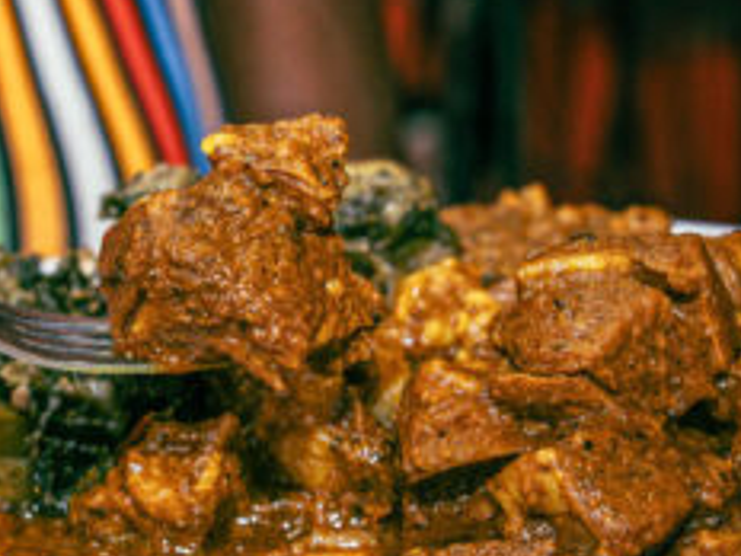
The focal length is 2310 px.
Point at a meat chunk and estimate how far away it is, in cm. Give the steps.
Location: (241, 257)
Opposite edges: (126, 353), (346, 145)
Size in pixels = sqrt((346 - 126)^2 + (353 - 145)^2) = 303 px
True size: about 5.7 cm
Distance from the camera = focal length * true size / size in pixels = 2310 * 5.7 / 303 = 43.5 cm
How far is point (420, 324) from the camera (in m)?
0.461
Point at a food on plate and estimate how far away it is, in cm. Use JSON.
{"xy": [474, 426], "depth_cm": 43.0}
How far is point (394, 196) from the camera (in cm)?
50.1
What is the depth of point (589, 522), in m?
0.410
